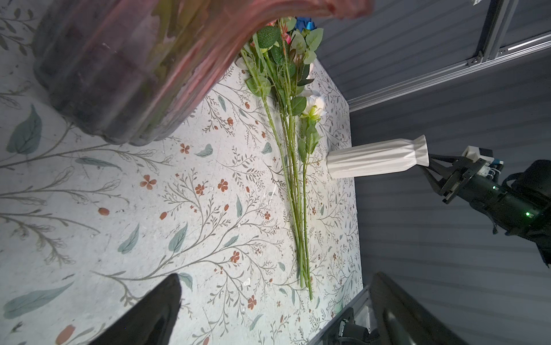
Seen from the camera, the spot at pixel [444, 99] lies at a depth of 71.3cm.
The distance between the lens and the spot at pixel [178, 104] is 13.6cm.
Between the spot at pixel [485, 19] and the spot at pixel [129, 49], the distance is 86.6cm.
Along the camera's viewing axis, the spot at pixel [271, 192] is 35.9cm out.
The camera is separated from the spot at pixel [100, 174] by 17.0cm.
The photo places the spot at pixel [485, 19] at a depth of 54.0cm.
